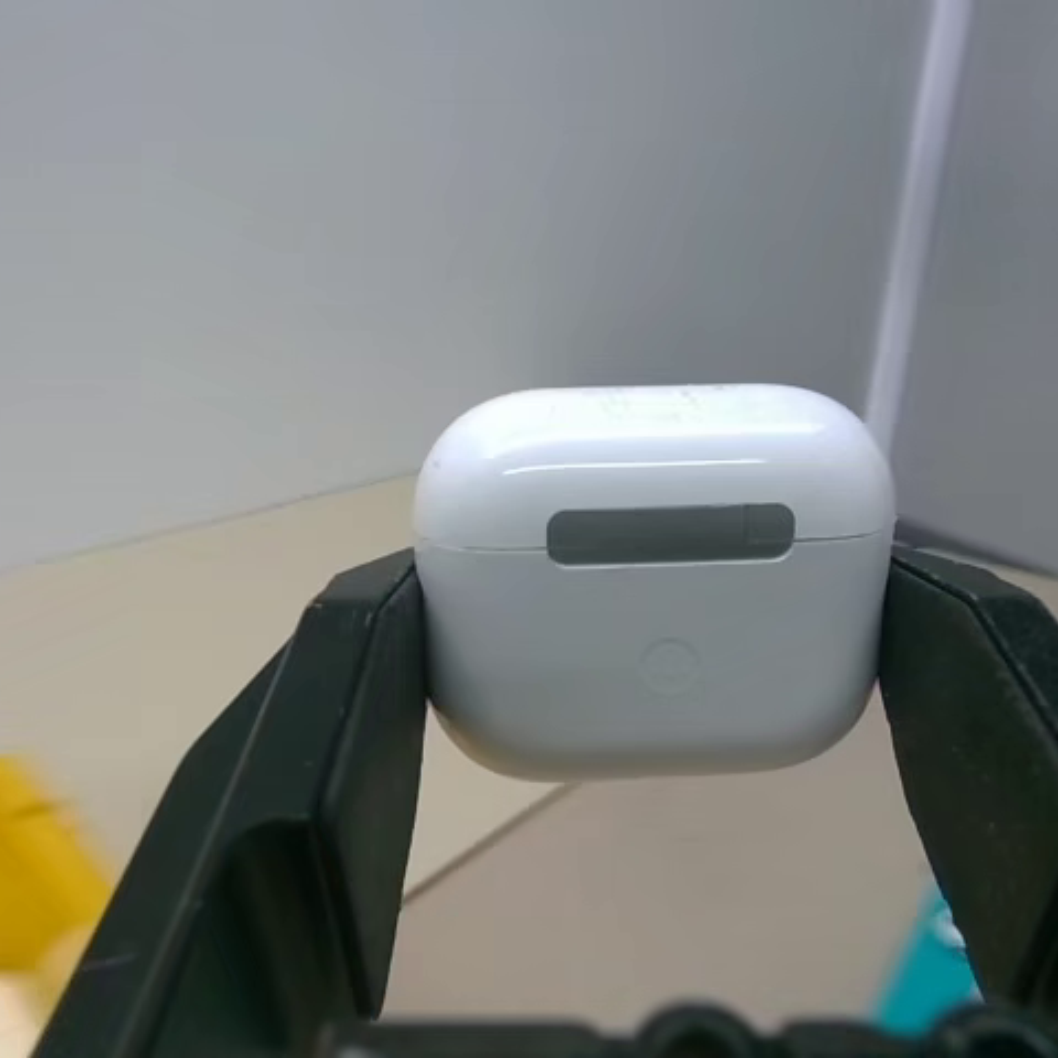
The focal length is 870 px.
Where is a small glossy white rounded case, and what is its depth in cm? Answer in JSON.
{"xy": [653, 578], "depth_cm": 8.6}
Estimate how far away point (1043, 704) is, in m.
0.07
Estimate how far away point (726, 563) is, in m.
0.09
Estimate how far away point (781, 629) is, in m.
0.09
